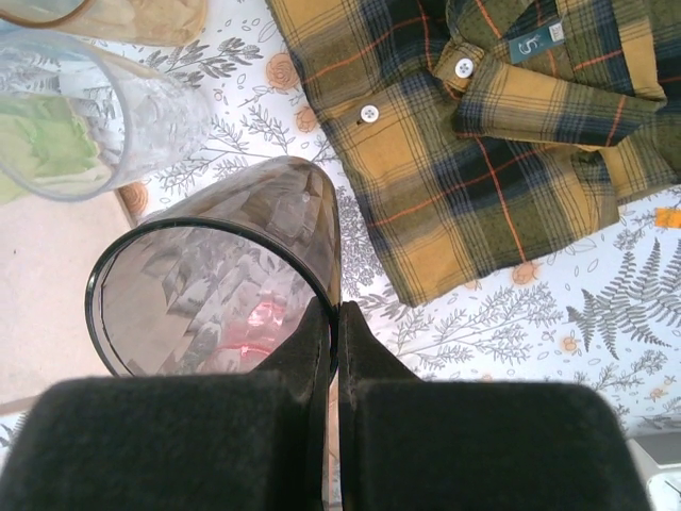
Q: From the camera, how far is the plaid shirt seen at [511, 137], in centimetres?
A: ~29.8 cm
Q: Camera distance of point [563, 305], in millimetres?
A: ~359 mm
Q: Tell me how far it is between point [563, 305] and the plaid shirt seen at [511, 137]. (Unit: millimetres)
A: ~157 mm
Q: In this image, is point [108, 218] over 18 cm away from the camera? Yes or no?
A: Yes
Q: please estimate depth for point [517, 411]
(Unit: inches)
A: ~1.3 in
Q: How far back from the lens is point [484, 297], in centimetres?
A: ~36.3 cm
